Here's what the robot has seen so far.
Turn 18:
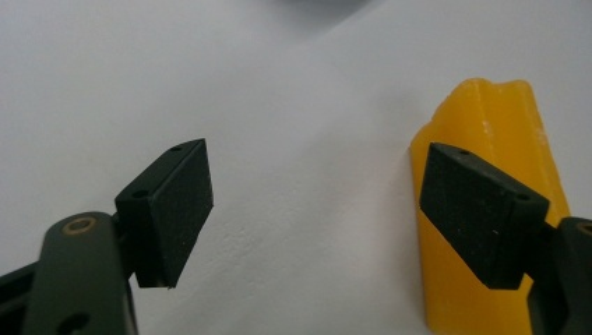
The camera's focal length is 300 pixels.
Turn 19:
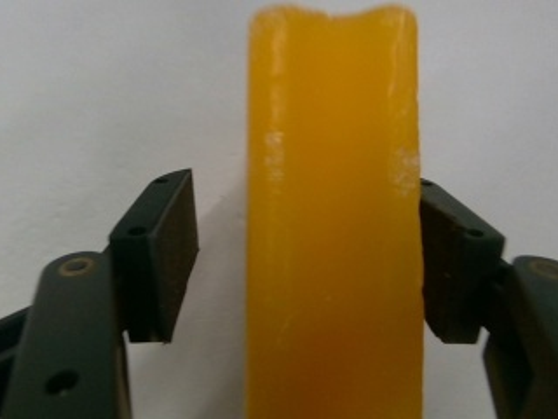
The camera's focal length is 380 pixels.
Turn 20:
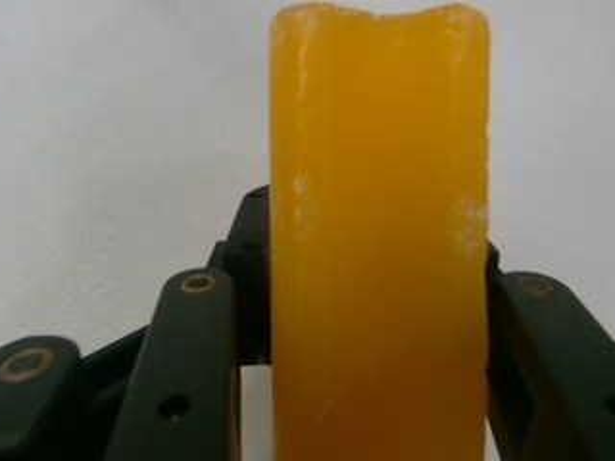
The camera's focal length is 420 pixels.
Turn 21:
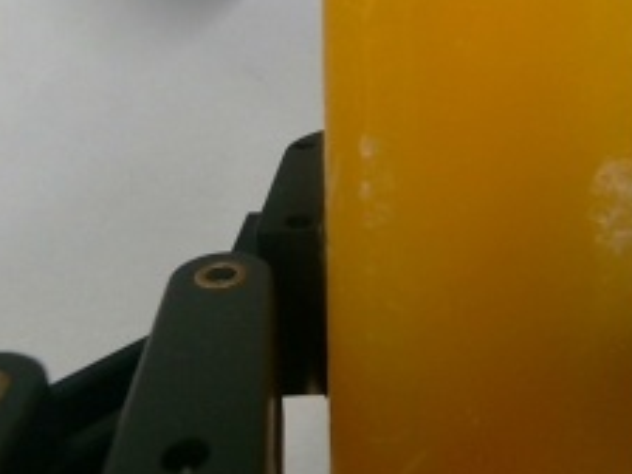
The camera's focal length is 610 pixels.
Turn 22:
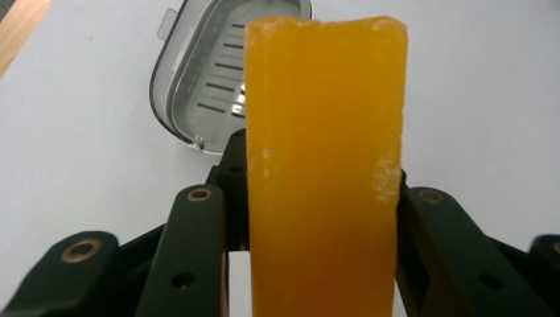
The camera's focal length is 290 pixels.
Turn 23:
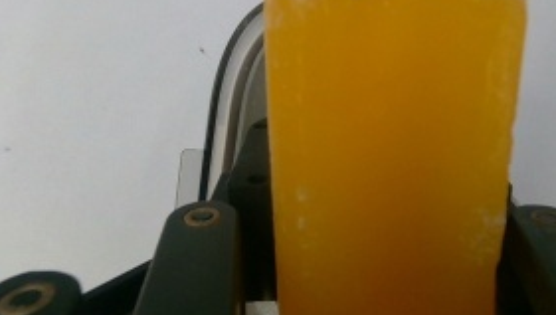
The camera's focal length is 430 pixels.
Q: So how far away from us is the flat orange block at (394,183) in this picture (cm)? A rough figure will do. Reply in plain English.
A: The range from the camera to the flat orange block at (394,183) is 7 cm.
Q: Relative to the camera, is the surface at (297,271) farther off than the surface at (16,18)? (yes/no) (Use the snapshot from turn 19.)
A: no
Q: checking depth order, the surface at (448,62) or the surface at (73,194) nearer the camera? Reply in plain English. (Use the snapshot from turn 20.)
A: Of the surface at (448,62) and the surface at (73,194), nearest the camera position is the surface at (448,62).
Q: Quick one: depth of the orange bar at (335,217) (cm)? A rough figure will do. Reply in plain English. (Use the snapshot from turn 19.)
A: The orange bar at (335,217) lies at roughly 7 cm from the camera.
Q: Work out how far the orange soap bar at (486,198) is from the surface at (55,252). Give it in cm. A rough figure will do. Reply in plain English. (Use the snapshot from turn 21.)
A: The orange soap bar at (486,198) and the surface at (55,252) are 18 cm apart.
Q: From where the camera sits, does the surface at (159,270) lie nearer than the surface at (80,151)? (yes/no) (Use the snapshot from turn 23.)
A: yes
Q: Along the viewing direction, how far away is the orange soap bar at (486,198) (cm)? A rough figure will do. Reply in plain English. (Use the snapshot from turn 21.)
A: The picture puts the orange soap bar at (486,198) at a depth of 7 cm.
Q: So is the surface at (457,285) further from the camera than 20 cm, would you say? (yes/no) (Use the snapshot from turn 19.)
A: no
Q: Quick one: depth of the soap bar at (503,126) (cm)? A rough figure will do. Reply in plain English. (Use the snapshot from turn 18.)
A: Measured from the camera, the soap bar at (503,126) is 12 cm away.
